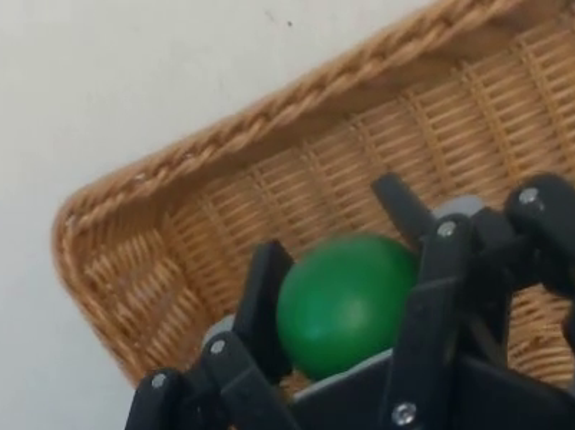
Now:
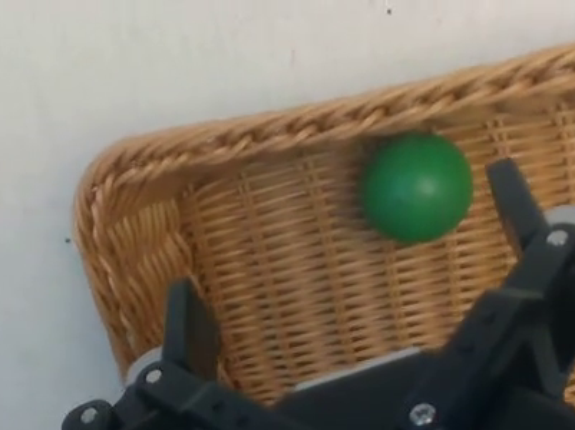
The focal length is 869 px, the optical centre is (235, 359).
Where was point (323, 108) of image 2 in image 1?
[216, 126]
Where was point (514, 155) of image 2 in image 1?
[432, 120]
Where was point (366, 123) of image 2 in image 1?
[253, 132]
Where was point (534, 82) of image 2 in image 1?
[382, 58]
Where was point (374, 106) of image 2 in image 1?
[255, 115]
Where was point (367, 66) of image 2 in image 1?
[284, 75]
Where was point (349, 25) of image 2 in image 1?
[257, 44]
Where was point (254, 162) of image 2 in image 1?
[207, 183]
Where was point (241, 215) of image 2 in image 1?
[213, 230]
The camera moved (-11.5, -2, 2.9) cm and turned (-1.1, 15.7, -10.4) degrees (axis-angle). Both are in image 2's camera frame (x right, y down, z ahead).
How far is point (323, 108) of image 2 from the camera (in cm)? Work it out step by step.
Match in image 1: (216, 126)
Lens distortion: small
Without the rotation = (216, 126) rotated by (1.1, -15.7, 10.4) degrees = (18, 77)
Parallax in x = 18 - 323 = -305 px
Pixels from centre = 18 - 235 = -217 px
Depth = (focal length * move right - pixels from centre * move ahead) / parallax = (869 * (-11.5) - (-217) * 2.9) / (-305) = (-9993.5 - (-629.3)) / (-305) = -9364.2 / (-305) = 30.7 cm
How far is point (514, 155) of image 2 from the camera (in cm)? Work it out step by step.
Match in image 1: (432, 120)
Lens distortion: small
Without the rotation = (432, 120) rotated by (1.1, -15.7, 10.4) degrees = (232, 127)
Parallax in x = 232 - 514 = -282 px
Pixels from centre = 232 - 235 = -3 px
Depth = (focal length * move right - pixels from centre * move ahead) / parallax = (869 * (-11.5) - (-3) * 2.9) / (-282) = (-9993.5 - (-8.7)) / (-282) = -9984.8 / (-282) = 35.4 cm
